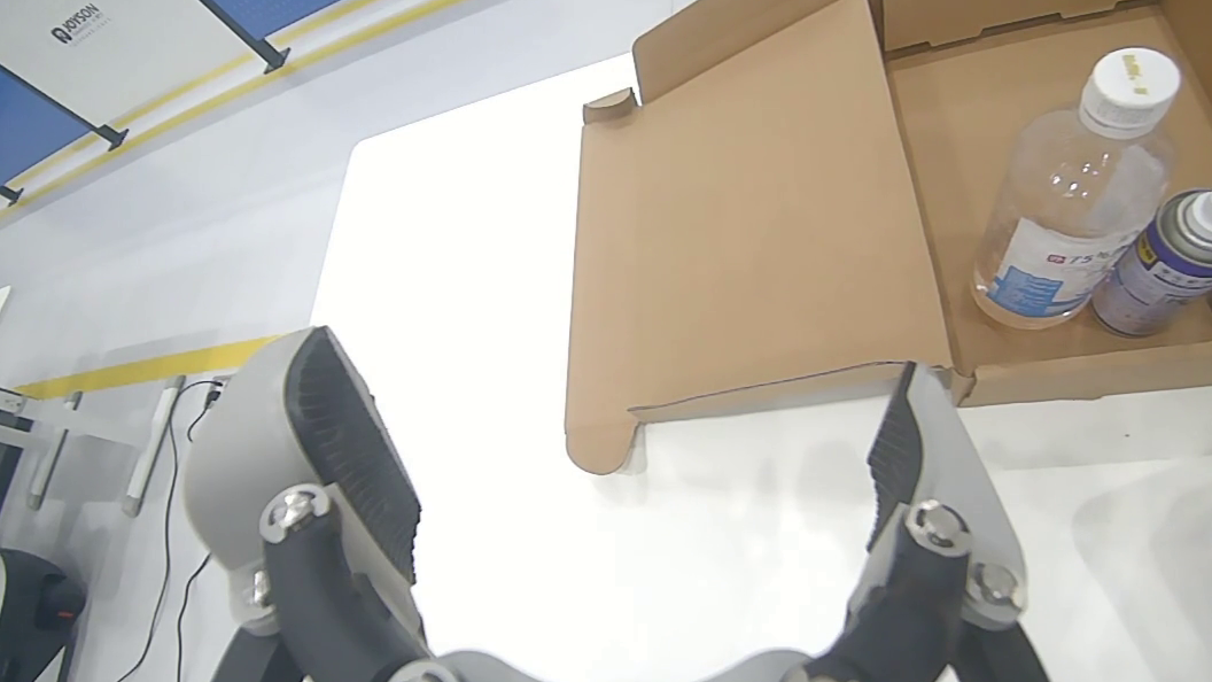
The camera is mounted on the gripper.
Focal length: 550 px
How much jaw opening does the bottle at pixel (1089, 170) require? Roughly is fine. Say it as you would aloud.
Six centimetres

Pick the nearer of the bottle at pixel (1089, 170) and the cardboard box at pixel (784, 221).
The bottle

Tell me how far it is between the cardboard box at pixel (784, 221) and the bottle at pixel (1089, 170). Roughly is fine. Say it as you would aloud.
Eighteen centimetres

